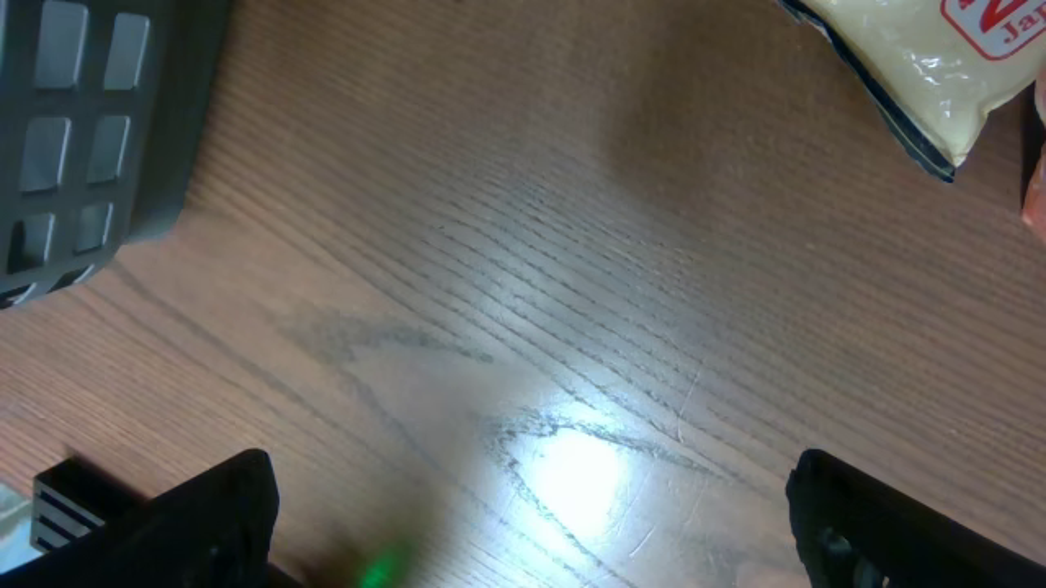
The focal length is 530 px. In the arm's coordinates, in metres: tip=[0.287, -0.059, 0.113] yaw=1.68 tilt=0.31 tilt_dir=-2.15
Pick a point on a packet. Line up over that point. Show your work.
Packet: pixel (945, 56)
Spot straight below the gripper: (599, 300)
Gap right in the picture ~ 0.087 m
Gap up in the picture ~ 0.082 m
Picture right, in the arm's axes = (cos(yaw), sin(yaw)) = (cos(1.68), sin(1.68)) = (-0.109, 0.994)
Picture up, in the arm's axes = (-sin(yaw), cos(yaw)) = (-0.994, -0.109)
Move = gap right * picture right + gap up * picture up = 0.087 * (-0.109, 0.994) + 0.082 * (-0.994, -0.109) = (-0.091, 0.078) m
Goal = tip + move = (0.287, -0.059) + (-0.091, 0.078) = (0.196, 0.019) m
Distance to move = sqrt((-0.091)**2 + 0.078**2) = 0.120 m
Already lined up (within 0.02 m)? 0.120 >= 0.02, so no
